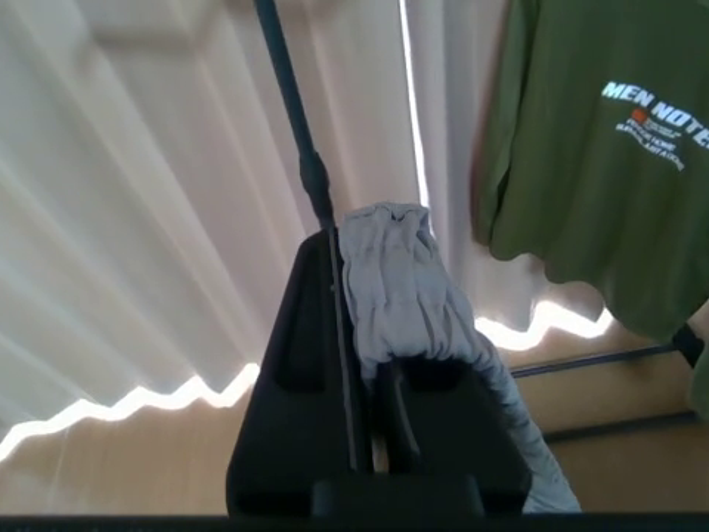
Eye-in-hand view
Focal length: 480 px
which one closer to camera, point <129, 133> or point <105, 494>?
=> point <129, 133>
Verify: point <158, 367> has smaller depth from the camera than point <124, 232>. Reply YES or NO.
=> NO
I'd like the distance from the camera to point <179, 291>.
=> 106.7 cm
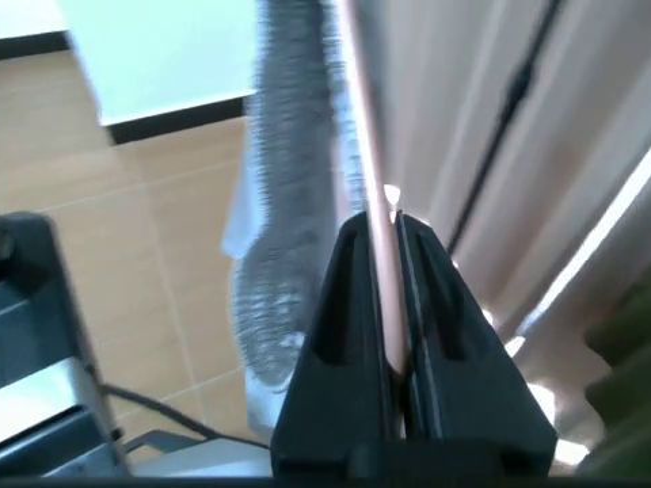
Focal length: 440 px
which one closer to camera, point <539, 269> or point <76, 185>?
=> point <539, 269>
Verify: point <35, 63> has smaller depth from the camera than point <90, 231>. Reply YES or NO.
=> NO
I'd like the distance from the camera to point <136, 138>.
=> 177.1 cm
